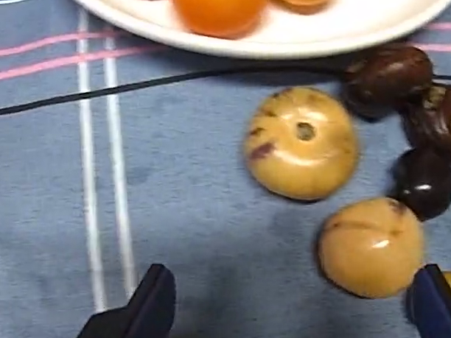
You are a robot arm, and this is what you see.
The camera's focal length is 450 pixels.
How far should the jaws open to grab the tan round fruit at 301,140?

The tan round fruit at 301,140 measures 0.044m across.

